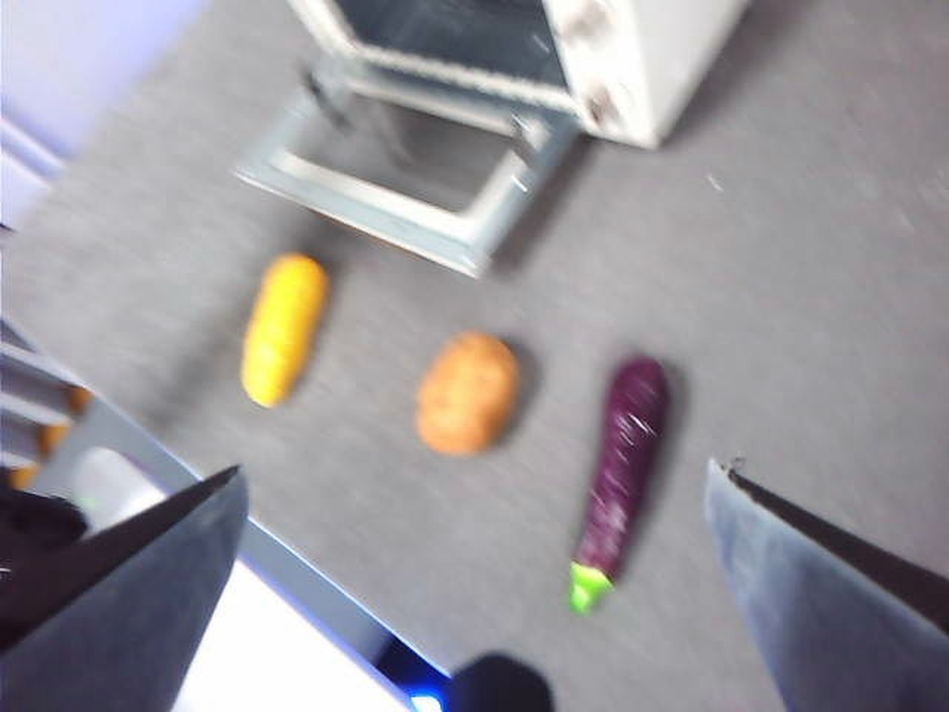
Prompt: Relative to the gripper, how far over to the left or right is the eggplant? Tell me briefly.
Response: 8.7 centimeters to the right, approximately.

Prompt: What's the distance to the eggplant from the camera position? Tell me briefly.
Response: 42.1 centimeters, roughly.

